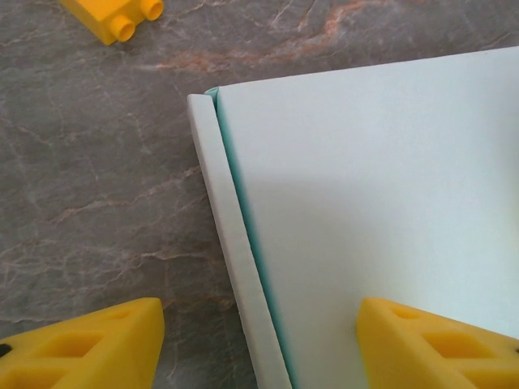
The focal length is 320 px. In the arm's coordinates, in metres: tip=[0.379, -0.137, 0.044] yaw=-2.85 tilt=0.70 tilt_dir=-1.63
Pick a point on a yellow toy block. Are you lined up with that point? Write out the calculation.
Yellow toy block: at (113, 18)
Going straight down, the gripper lands at: (259, 313)
Error right in the image ≈ -0.051 m
Error up in the image ≈ 0.108 m
Image right, in the arm's axes = (cos(yaw), sin(yaw)) = (cos(-2.85), sin(-2.85)) = (-0.958, -0.287)
Image up, in the arm's axes = (-sin(yaw), cos(yaw)) = (0.287, -0.958)
Move = error right × image right + error up × image up = -0.051 × (-0.958, -0.287) + 0.108 × (0.287, -0.958) = (0.080, -0.089) m
Goal = tip + move = (0.379, -0.137) + (0.080, -0.089) = (0.459, -0.226) m
Distance to move = √(0.080² + (-0.089)²) = 0.120 m
Lined up (within 0.02 m)? 0.120 ≥ 0.02, so no
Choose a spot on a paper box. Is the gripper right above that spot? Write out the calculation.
Paper box: at (365, 203)
Going straight down, the gripper lands at: (259, 313)
Error right in the image ≈ 0.033 m
Error up in the image ≈ 0.033 m
Image right, in the arm's axes = (cos(yaw), sin(yaw)) = (cos(-2.85), sin(-2.85)) = (-0.958, -0.287)
Image up, in the arm's axes = (-sin(yaw), cos(yaw)) = (0.287, -0.958)
Move = error right × image right + error up × image up = 0.033 × (-0.958, -0.287) + 0.033 × (0.287, -0.958) = (-0.022, -0.041) m
Goal = tip + move = (0.379, -0.137) + (-0.022, -0.041) = (0.357, -0.178) m
Distance to move = √((-0.022)² + (-0.041)²) = 0.047 m
Lined up (within 0.02 m)? 0.047 ≥ 0.02, so no
